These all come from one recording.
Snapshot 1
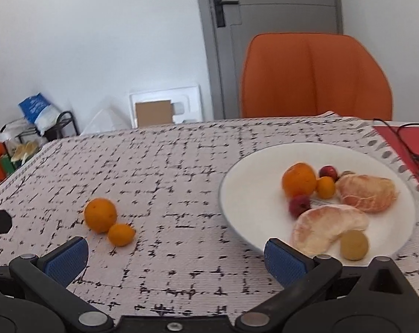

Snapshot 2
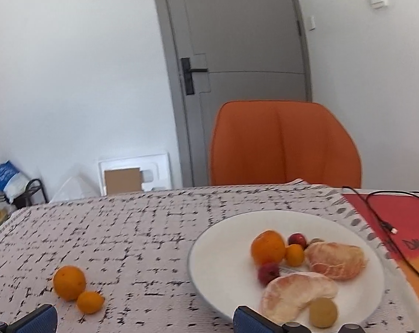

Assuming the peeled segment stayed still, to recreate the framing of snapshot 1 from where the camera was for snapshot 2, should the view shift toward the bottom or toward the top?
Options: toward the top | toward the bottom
toward the bottom
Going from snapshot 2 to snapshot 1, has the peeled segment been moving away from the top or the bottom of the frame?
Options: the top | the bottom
the bottom
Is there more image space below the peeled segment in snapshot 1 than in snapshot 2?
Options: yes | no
yes
